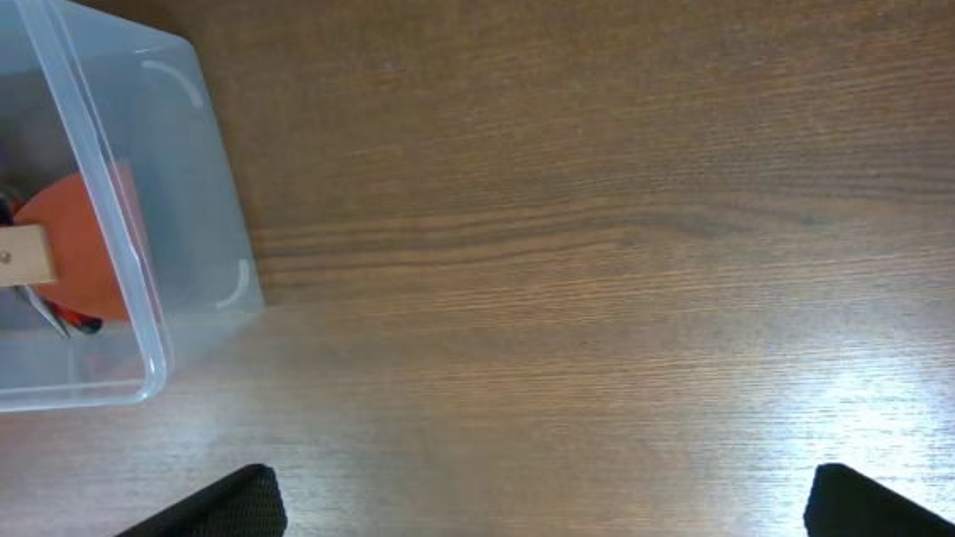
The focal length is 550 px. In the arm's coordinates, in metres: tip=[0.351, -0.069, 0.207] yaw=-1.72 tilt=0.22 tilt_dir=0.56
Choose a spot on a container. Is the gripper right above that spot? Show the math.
Container: pixel (107, 112)
Where the gripper would land: (596, 253)
Offset right in the picture ≈ -0.210 m
Offset up in the picture ≈ 0.072 m
Picture right, in the arm's axes = (cos(yaw), sin(yaw)) = (cos(-1.72), sin(-1.72)) = (-0.149, -0.989)
Picture up, in the arm's axes = (-sin(yaw), cos(yaw)) = (0.989, -0.149)
Move = offset right × picture right + offset up × picture up = -0.210 × (-0.149, -0.989) + 0.072 × (0.989, -0.149) = (0.102, 0.197) m
Target = tip + move = (0.351, -0.069) + (0.102, 0.197) = (0.453, 0.128) m
Distance to move = √(0.102² + 0.197²) = 0.222 m
Lined up (within 0.02 m)? 0.222 ≥ 0.02, so no
